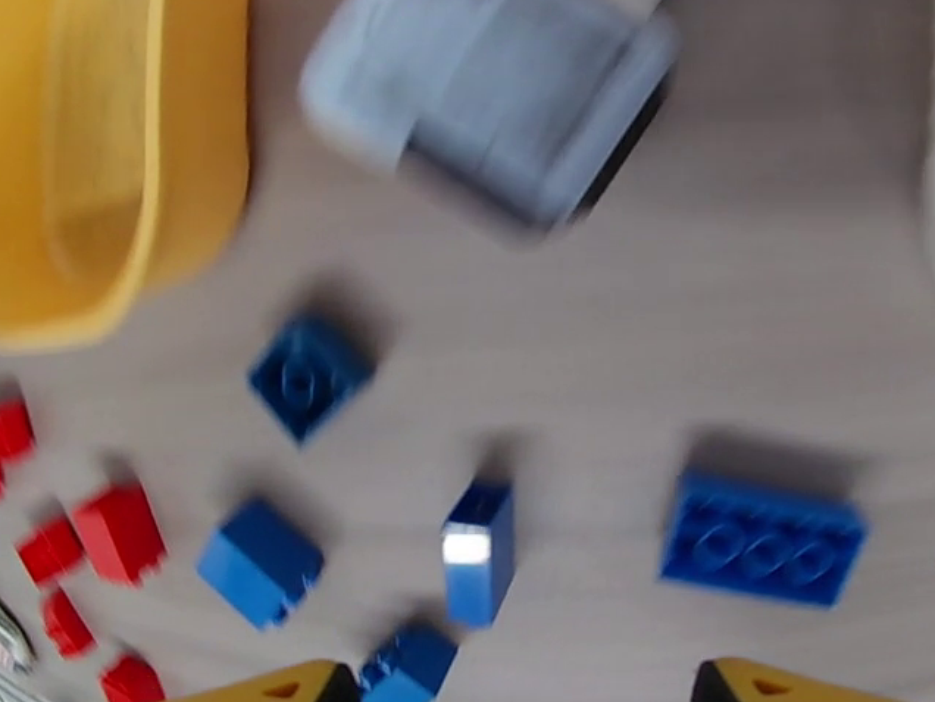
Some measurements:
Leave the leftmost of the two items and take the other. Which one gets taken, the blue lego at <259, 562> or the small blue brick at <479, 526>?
The small blue brick.
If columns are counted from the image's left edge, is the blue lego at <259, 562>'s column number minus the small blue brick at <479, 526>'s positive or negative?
Negative.
